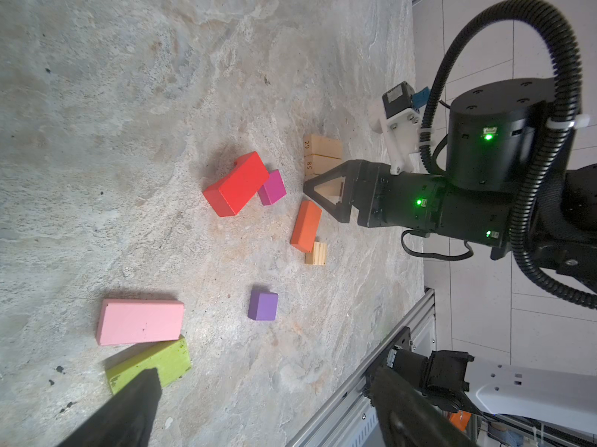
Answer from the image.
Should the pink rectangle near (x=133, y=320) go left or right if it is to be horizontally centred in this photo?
Right.
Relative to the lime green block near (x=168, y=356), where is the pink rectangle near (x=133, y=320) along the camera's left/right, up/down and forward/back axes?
2.0 cm to the left; 3.4 cm up; 1.8 cm back.
